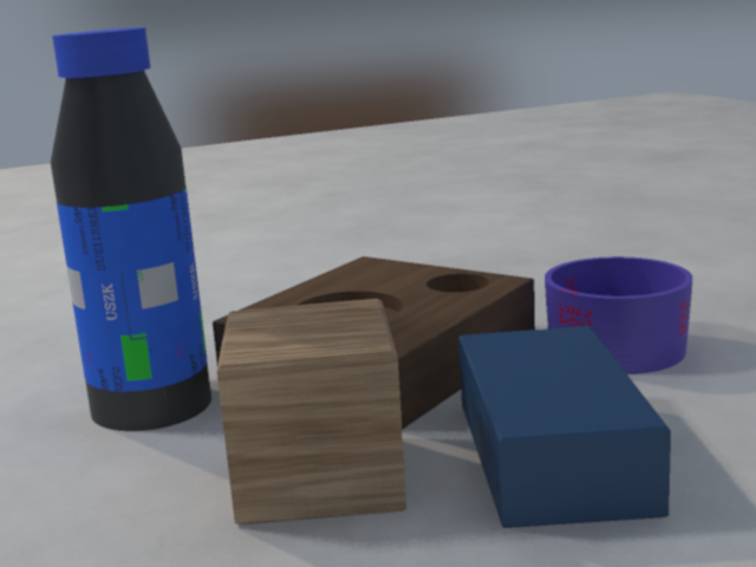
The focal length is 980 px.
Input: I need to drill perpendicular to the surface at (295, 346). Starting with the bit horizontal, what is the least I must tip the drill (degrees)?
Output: Approx. 90°.
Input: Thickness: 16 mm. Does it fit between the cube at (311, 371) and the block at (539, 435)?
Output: Yep.
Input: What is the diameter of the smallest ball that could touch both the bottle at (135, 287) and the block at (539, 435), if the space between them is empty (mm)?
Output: Approx. 90 mm.
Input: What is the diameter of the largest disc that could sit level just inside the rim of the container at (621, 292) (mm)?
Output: Approx. 48 mm.
